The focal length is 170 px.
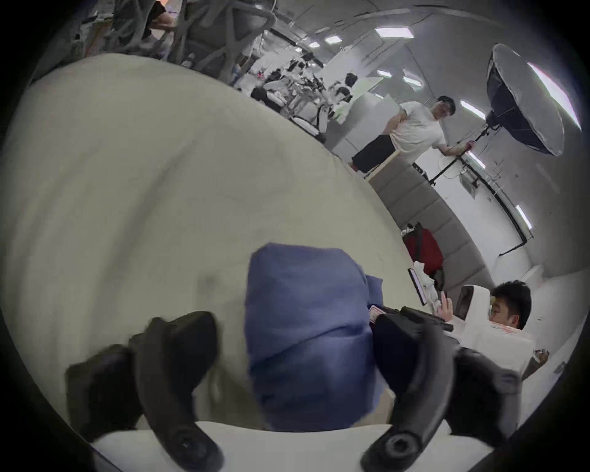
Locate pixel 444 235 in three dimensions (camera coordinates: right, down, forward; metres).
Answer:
(0.818, -0.006, 0.737)

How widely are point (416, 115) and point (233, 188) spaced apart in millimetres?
1803

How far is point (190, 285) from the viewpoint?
111mm

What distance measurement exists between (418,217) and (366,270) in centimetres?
84.2

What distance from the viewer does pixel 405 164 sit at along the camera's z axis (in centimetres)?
100.9

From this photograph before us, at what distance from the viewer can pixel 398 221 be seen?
3.238 ft

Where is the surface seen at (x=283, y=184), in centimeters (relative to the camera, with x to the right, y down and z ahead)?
(-2.1, -9.2, 29.9)

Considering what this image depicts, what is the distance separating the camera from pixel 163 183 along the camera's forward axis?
0.139 m

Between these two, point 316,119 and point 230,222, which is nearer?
point 230,222

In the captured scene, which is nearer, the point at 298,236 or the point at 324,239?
the point at 298,236

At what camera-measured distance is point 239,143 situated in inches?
11.39

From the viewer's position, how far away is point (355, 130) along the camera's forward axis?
2.604m

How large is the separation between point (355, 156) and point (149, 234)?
1.714m

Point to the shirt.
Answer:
[306, 335]

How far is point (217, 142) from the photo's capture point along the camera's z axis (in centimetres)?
24.4

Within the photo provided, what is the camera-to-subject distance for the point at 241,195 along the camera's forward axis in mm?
209

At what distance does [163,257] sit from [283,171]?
0.925ft

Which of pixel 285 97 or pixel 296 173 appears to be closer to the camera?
pixel 296 173
